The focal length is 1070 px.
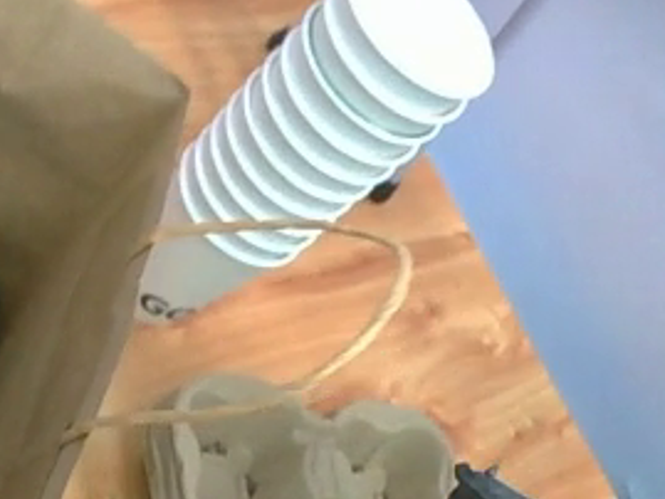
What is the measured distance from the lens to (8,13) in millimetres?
378

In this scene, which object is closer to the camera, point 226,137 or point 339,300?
point 226,137

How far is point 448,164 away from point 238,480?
48.6 cm

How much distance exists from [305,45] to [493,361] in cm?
44.3

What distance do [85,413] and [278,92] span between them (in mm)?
287

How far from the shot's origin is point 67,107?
400 millimetres

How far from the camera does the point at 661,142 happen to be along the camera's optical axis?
2.994ft

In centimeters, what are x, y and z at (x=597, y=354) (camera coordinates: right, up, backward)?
(22.1, -9.3, -96.5)

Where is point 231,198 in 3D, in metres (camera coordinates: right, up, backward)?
(-0.057, 0.027, -0.584)

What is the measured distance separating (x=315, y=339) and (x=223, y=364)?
0.092 metres

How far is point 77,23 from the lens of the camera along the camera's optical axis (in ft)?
1.257

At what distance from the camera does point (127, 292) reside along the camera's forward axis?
33.2cm

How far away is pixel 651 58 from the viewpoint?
2.991 ft

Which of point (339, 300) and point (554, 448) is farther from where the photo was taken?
point (554, 448)

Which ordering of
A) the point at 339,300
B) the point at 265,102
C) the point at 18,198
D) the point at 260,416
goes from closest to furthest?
the point at 18,198
the point at 265,102
the point at 260,416
the point at 339,300

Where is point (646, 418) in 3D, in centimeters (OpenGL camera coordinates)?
(25.8, -14.5, -94.6)

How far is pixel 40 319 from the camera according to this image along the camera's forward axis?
39.8 cm

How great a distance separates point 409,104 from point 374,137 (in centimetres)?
2.4

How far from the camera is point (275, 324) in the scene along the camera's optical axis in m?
0.762

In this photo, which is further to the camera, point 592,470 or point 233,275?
point 592,470

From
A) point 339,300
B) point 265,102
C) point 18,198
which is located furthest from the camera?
point 339,300

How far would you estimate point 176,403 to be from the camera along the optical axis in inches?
22.71

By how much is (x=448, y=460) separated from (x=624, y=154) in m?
0.358
